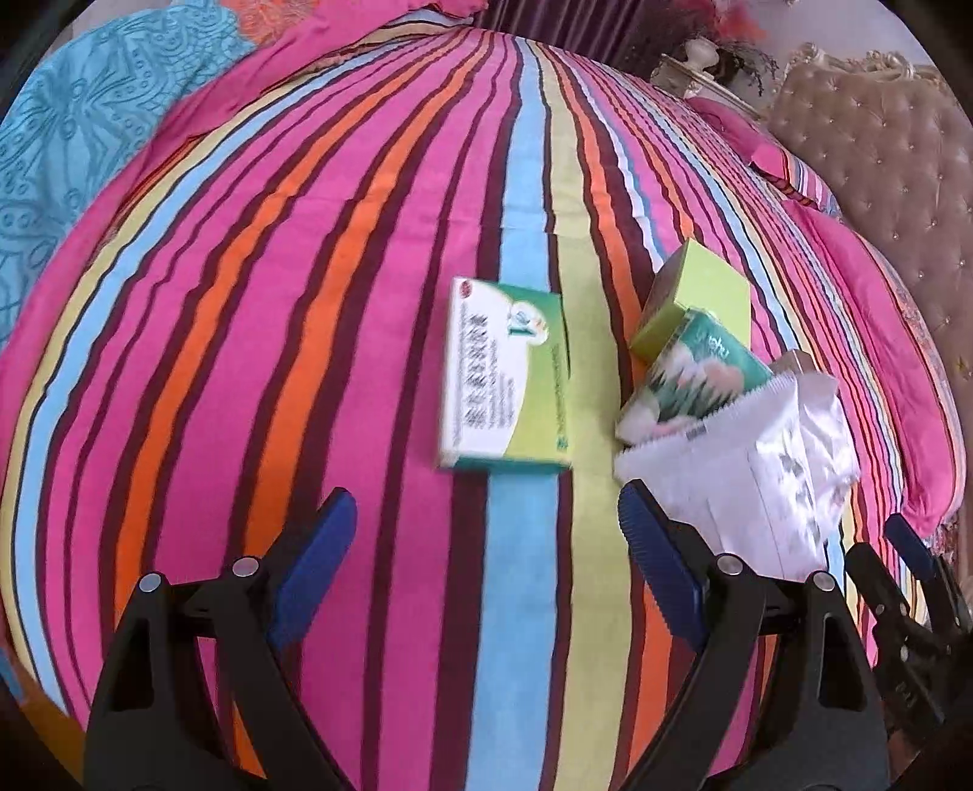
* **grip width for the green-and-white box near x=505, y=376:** 52 millimetres
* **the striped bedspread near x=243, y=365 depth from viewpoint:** 146 millimetres
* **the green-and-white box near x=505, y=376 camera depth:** 145 millimetres
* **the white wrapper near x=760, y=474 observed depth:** 114 millimetres
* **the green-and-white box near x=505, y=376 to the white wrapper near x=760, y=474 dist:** 110 millimetres
